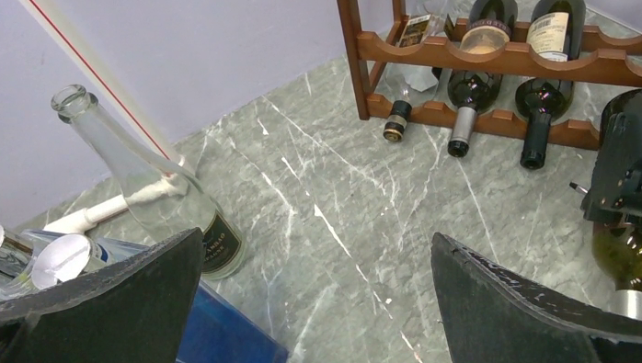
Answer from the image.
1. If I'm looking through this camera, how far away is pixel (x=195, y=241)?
The depth of pixel (x=195, y=241) is 0.144 meters.
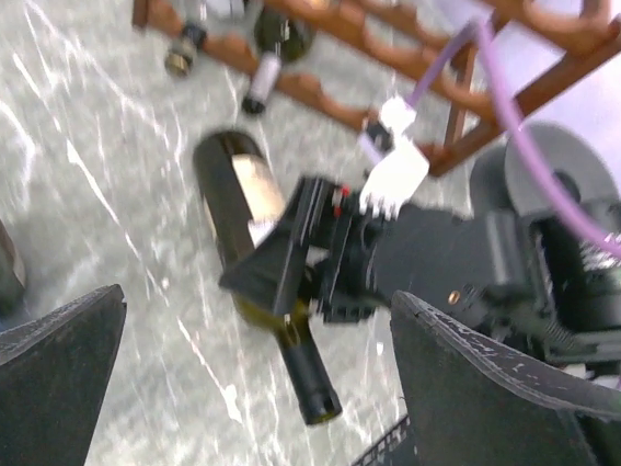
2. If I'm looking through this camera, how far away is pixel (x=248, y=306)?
The depth of pixel (x=248, y=306) is 0.406 meters.
